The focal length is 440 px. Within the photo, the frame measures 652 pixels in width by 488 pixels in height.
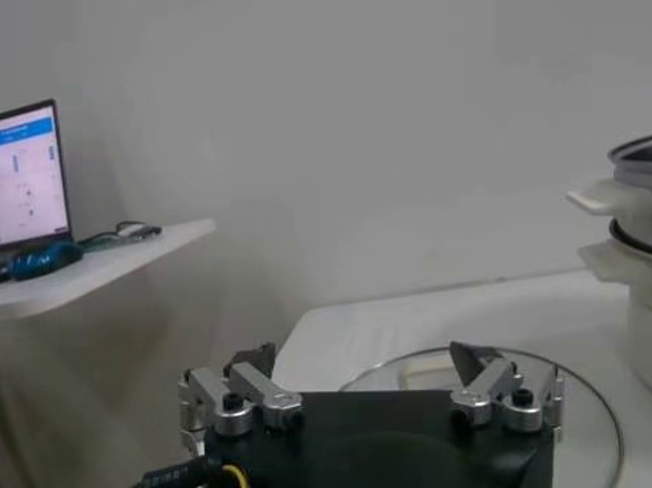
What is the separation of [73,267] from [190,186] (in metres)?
0.319

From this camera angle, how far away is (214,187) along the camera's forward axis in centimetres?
79.6

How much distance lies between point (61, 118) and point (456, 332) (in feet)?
2.604

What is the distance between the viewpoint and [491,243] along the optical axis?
721 mm

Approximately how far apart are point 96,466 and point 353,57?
1062mm

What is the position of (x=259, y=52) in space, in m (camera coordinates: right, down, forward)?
(-0.108, -0.313, 0.718)

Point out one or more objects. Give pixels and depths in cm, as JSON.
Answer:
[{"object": "cover", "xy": [584, 397], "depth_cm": 40.8}]

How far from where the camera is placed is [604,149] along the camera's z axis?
649 mm

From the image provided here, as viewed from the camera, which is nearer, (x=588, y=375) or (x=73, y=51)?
(x=588, y=375)

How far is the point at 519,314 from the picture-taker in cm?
60.0

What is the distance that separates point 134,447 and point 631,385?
3.254 ft

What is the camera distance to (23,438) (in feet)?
3.465

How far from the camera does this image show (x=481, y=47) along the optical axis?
647 millimetres

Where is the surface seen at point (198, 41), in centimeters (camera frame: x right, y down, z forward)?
(-21.2, -33.7, 73.5)

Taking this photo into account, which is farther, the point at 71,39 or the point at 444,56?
the point at 71,39

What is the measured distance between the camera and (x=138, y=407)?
0.963 m

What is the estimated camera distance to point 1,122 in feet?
2.548

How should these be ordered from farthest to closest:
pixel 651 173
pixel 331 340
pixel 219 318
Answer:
1. pixel 219 318
2. pixel 331 340
3. pixel 651 173
